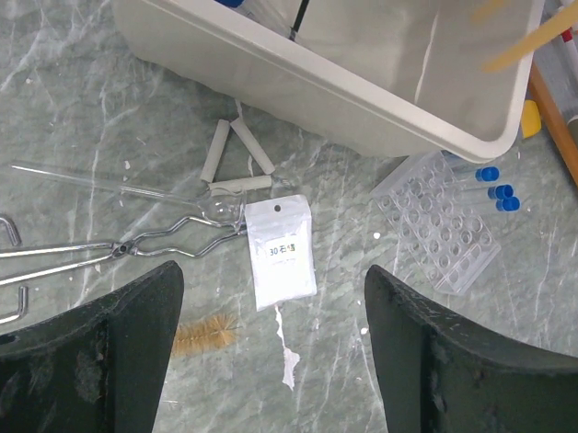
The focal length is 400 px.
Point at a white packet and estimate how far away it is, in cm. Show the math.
Location: (277, 216)
Endpoints: (276, 198), (288, 298)
Apparent span = sqrt((288 - 276)**2 + (298 - 198)**2) = 101 px
True span ~ 9.2 cm
Distance = focal length * true span / apparent span = 400 * 9.2 / 101 = 36.4 cm
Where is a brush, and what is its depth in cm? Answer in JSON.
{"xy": [207, 335], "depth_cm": 31.8}
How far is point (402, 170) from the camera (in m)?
0.409
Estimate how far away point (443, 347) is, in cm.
7.4
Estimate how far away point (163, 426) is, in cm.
31.9
